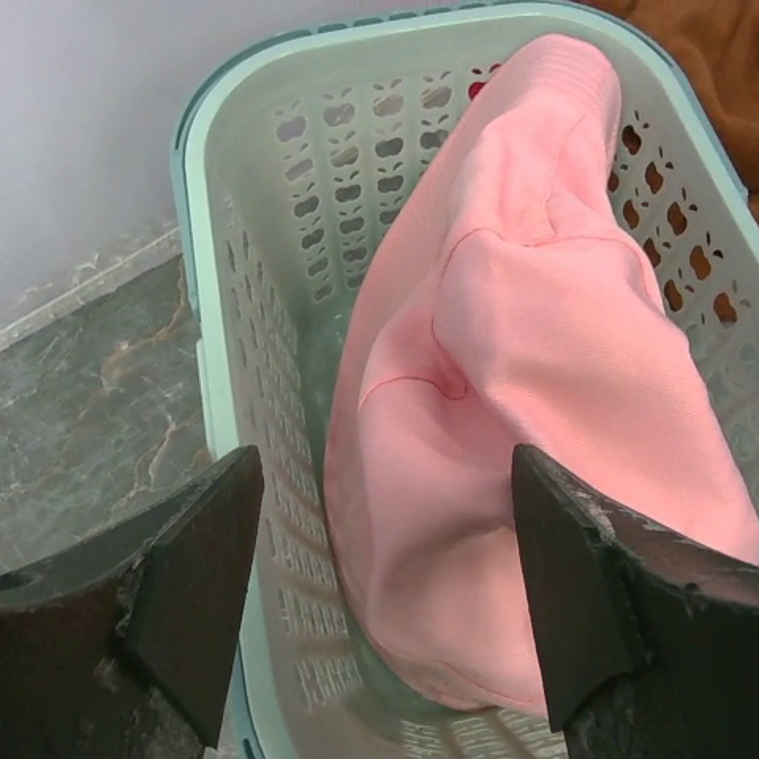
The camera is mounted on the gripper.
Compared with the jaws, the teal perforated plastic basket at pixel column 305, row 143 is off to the left.
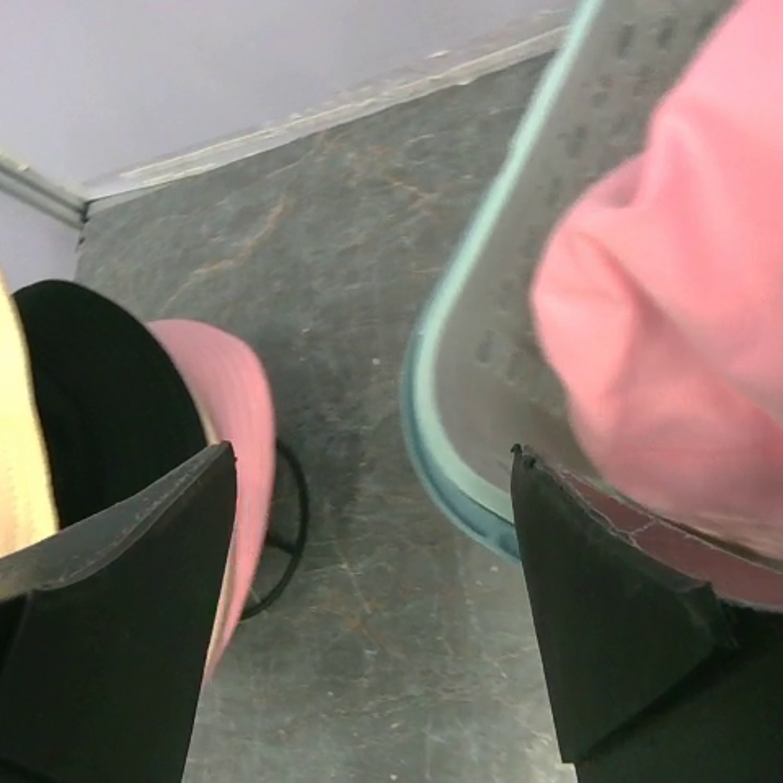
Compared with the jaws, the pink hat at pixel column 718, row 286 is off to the right.
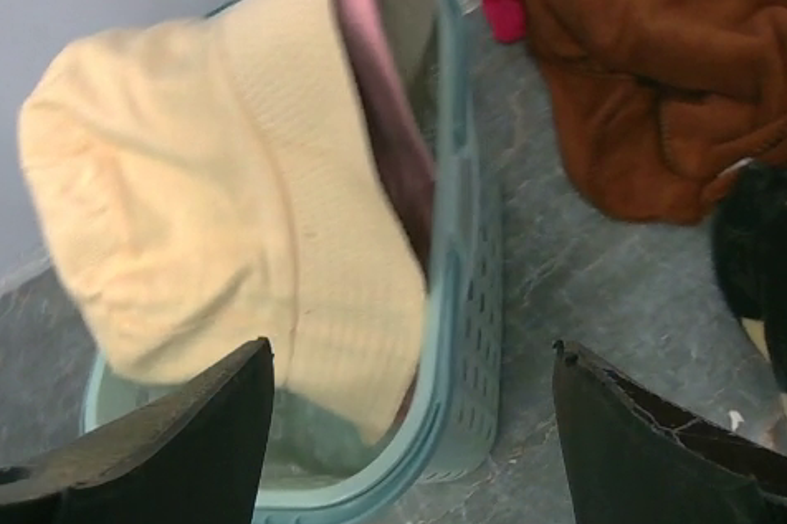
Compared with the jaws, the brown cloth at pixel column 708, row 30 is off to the right.
